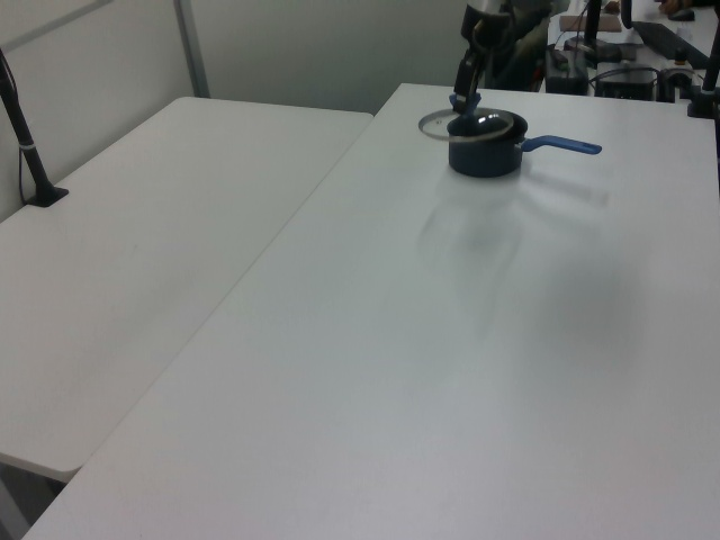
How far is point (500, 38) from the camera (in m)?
1.12
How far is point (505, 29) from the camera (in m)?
1.12
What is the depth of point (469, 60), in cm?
112.8
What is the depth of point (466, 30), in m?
1.12
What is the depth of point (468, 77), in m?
1.13
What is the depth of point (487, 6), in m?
1.07
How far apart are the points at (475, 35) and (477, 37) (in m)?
0.005
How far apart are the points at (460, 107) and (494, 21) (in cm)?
15.5
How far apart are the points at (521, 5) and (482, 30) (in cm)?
14.9
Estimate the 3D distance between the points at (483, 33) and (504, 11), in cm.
4.7
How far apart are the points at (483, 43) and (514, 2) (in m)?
0.15
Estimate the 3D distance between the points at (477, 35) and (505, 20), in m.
0.05
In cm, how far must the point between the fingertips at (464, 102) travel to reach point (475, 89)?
3.5
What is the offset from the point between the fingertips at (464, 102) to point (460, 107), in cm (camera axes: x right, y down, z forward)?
-1.2, 1.8, -4.0
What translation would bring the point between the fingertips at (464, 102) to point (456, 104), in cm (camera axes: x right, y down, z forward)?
-2.0, 1.2, -4.1
